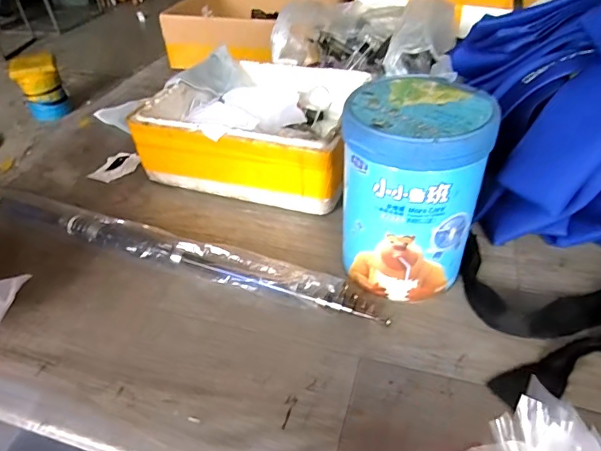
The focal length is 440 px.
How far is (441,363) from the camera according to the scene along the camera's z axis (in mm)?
389

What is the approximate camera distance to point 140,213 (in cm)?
57.9

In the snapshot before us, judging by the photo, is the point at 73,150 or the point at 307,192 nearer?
the point at 307,192

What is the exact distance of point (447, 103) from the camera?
377 mm

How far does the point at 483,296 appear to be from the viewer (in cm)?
42.6

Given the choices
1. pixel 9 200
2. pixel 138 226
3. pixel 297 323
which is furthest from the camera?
pixel 9 200

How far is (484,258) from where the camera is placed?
1.559 feet

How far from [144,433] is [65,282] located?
214 millimetres

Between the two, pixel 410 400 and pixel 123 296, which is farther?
pixel 123 296

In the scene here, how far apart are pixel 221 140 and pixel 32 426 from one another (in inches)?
13.30

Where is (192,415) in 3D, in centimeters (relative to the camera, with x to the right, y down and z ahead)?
(-9.0, 15.8, 36.5)

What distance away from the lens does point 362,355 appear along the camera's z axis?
39.8cm

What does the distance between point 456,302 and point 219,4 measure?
37.07 inches

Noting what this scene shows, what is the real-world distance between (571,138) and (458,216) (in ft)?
0.52

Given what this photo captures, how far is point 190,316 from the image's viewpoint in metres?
0.45

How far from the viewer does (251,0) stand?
107.9 centimetres

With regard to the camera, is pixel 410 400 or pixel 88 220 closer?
pixel 410 400

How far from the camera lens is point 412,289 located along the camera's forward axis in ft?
1.41

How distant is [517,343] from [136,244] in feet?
1.31

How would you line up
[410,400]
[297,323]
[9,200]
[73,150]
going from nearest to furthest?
[410,400] → [297,323] → [9,200] → [73,150]

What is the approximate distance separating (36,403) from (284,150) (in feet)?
1.11

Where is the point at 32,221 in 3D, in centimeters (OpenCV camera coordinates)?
(-32.9, -0.5, 53.9)

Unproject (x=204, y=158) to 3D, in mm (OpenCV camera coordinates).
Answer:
(-120, -84, 551)
